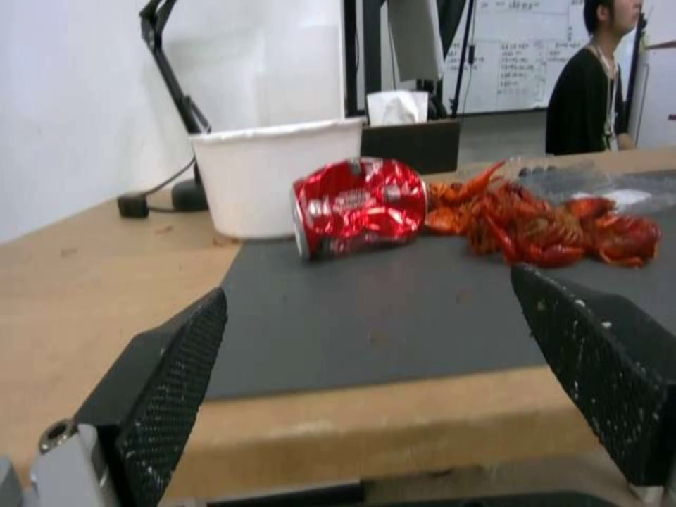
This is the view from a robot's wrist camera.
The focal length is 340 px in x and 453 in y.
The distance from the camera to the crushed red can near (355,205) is 0.321 m.
